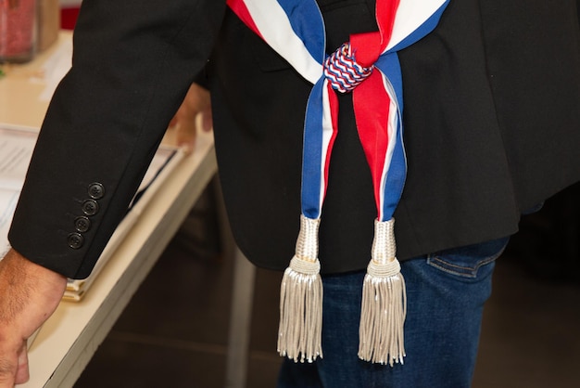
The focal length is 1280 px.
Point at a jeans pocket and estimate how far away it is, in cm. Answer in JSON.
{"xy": [469, 259], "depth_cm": 126.1}
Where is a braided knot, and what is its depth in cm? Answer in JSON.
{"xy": [345, 70], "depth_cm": 118.9}
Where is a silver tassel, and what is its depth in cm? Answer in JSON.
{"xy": [302, 299], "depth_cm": 123.6}
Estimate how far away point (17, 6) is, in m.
1.83
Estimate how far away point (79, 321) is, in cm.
130.5
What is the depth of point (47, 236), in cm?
114.9
